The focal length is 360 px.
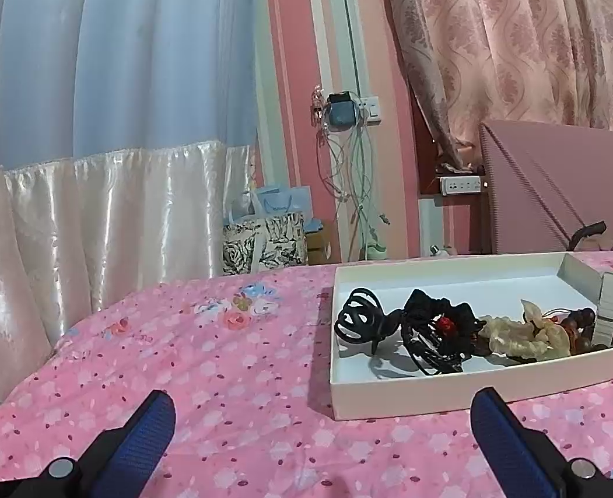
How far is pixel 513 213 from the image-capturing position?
1.018 metres

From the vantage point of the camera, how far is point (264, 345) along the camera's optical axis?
336 mm

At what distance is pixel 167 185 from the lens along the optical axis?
2.111ft

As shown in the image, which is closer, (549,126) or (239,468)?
(239,468)

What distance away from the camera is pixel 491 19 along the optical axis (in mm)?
958

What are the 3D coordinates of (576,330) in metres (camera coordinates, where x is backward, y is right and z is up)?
(-0.248, 0.240, -0.065)

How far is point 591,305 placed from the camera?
0.313 meters

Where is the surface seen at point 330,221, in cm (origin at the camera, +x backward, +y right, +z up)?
(-122.3, 8.3, 9.5)

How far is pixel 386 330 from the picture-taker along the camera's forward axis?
0.273 m

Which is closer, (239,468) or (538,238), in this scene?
(239,468)

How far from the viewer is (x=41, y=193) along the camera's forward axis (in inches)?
13.93

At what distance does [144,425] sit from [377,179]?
3.818 feet

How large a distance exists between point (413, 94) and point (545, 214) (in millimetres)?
590

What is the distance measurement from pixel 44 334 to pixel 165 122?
0.435 m

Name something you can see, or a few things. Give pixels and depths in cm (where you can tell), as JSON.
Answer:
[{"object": "bedspread", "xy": [216, 364], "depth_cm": 30.4}, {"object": "shallow white tray", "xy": [444, 400], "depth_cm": 21.0}, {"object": "grey band", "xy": [610, 303]}, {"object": "cream scrunchie", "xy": [525, 336], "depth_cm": 26.0}]

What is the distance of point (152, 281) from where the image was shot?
2.082 feet

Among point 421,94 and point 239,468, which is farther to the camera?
point 421,94

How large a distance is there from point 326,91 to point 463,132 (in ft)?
1.587
